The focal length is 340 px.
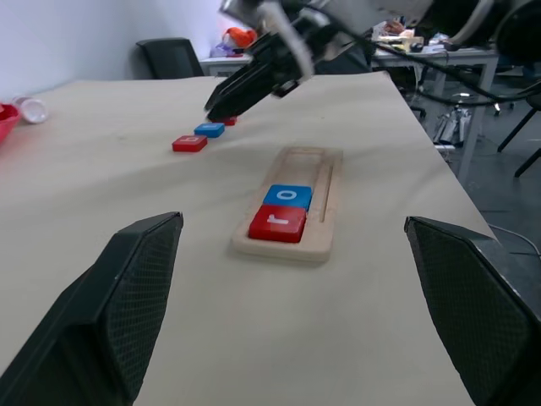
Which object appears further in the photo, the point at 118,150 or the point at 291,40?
the point at 118,150

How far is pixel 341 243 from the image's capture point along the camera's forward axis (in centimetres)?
19.4

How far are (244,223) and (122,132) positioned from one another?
298 millimetres

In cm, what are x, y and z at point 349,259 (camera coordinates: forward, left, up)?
(18.2, -4.3, -3.0)

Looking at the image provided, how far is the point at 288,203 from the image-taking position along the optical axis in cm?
21.3

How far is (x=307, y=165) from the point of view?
0.275 m

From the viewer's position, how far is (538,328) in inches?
2.14

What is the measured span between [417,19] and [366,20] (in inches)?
1.75

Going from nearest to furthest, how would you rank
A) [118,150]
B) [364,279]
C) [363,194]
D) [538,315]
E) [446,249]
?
[538,315] → [446,249] → [364,279] → [363,194] → [118,150]

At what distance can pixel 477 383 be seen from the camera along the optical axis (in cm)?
6.8

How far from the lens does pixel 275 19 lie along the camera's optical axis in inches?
10.10

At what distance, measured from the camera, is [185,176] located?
0.286 metres

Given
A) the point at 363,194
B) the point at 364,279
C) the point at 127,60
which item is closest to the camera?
the point at 364,279

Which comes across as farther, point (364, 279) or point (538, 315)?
point (364, 279)

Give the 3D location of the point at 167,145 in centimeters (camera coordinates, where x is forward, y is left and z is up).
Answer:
(36.1, 11.2, 6.4)

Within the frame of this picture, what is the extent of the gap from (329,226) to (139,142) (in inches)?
10.77

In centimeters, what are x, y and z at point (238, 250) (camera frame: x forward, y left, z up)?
(19.1, 1.8, -2.6)

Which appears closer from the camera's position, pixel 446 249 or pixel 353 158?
pixel 446 249

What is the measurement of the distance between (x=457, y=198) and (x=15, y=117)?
1.533 feet

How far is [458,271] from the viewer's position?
0.074 metres

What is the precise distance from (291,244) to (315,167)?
0.342ft

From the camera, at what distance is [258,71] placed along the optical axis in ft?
0.902

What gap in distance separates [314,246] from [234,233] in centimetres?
4.8
